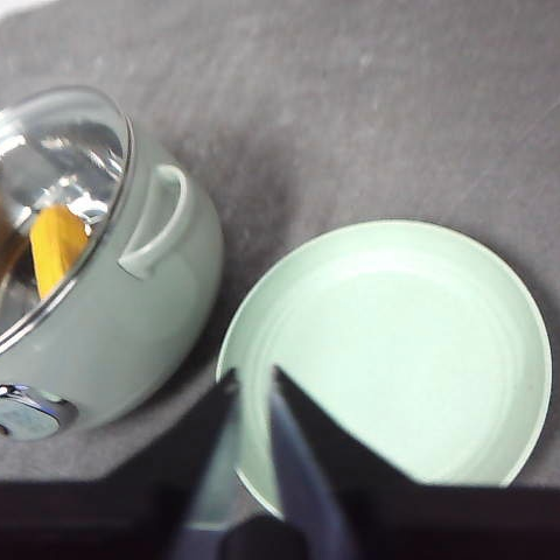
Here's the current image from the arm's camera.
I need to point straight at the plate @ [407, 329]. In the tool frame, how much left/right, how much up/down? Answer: right: 3.8 inches; down: 3.1 inches
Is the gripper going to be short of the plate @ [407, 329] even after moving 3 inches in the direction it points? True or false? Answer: true
